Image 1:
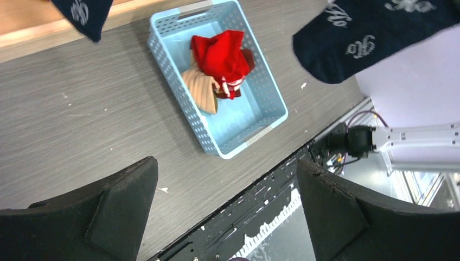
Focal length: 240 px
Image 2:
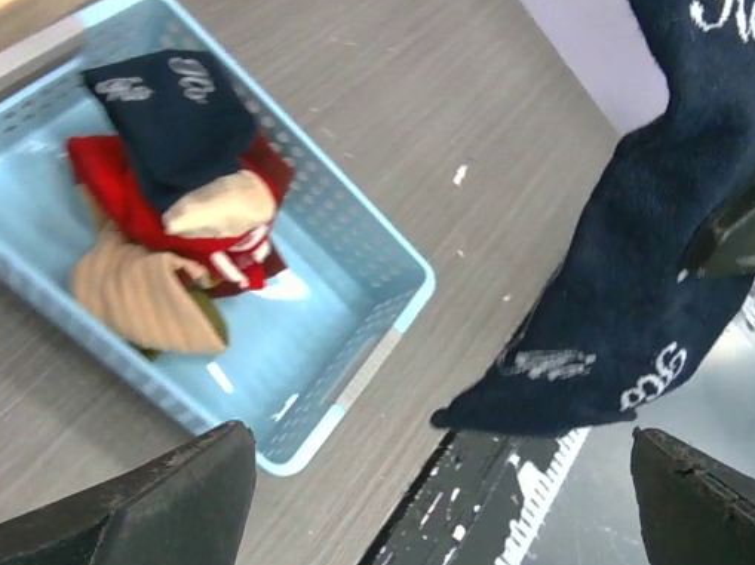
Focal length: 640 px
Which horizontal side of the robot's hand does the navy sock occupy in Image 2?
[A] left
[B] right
[A] left
